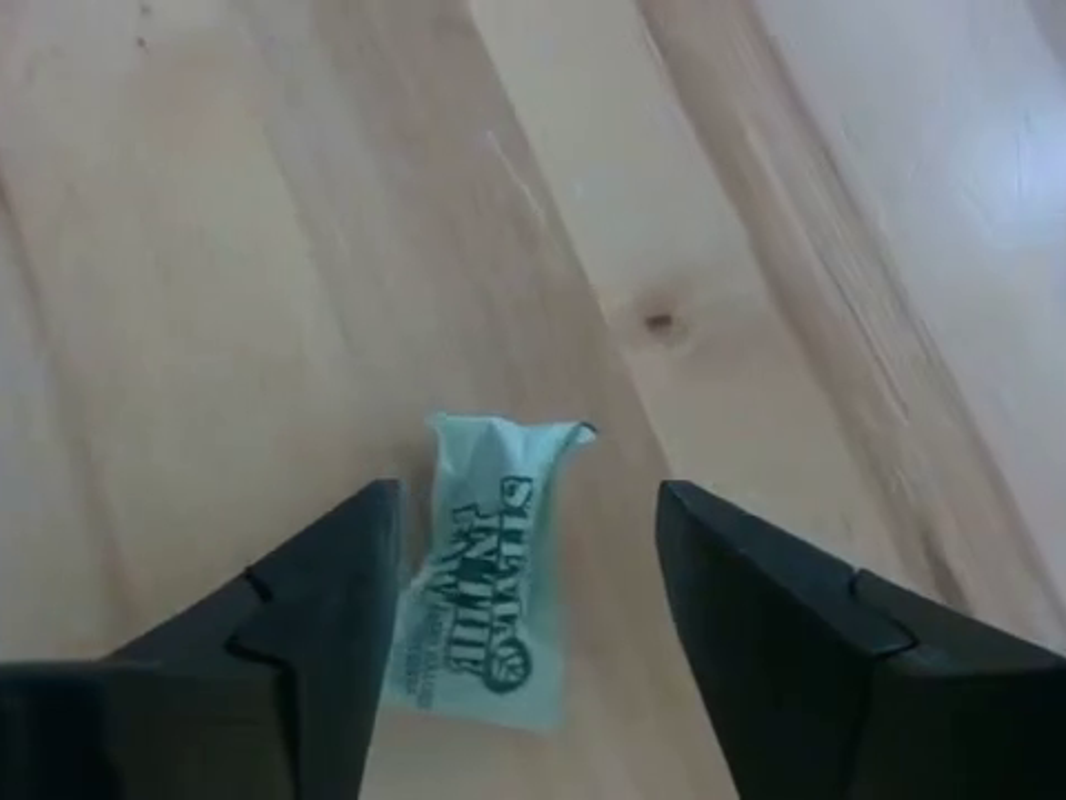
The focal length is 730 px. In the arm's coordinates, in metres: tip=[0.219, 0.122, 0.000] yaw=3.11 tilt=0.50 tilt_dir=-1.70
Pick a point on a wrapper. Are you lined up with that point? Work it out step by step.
Wrapper: at (487, 565)
Spot straight below the gripper: (542, 518)
Gap right in the picture ≈ -0.009 m
Gap up in the picture ≈ -0.007 m
Picture right, in the arm's axes = (cos(yaw), sin(yaw)) = (cos(3.11), sin(3.11)) = (-1.000, 0.032)
Picture up, in the arm's axes = (-sin(yaw), cos(yaw)) = (-0.032, -1.000)
Move = gap right × picture right + gap up × picture up = -0.009 × (-1.000, 0.032) + (-0.007) × (-0.032, -1.000) = (0.009, 0.007) m
Target = tip + move = (0.219, 0.122) + (0.009, 0.007) = (0.228, 0.129) m
Length of the move = √(0.009² + 0.007²) = 0.011 m
Lined up (within 0.02 m)? 0.011 < 0.02, so yes
